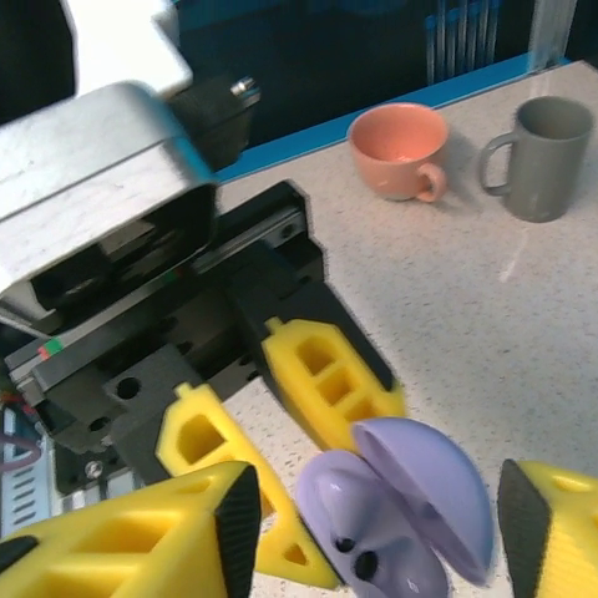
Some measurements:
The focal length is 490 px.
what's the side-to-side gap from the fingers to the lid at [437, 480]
0.014 m to the right.
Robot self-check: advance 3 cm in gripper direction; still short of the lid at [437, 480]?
No.
